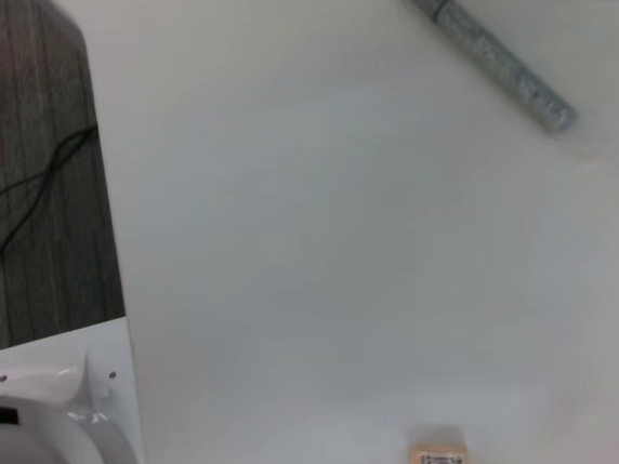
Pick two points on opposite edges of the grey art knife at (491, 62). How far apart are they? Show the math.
True size ≈ 1.4 cm
Edges: (484, 71), (506, 47)
Apparent size = √((506 - 484)² + (71 - 47)²) = 33 px
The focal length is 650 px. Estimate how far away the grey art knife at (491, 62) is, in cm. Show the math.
Depth = focal length · true size / apparent size = 650 · 1.4 / 33 = 27.6 cm
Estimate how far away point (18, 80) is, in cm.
131.0
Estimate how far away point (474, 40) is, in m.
0.302
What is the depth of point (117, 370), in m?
0.791
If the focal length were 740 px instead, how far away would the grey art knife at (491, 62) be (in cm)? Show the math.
Depth = focal length · true size / apparent size = 740 · 1.4 / 33 = 31.4 cm
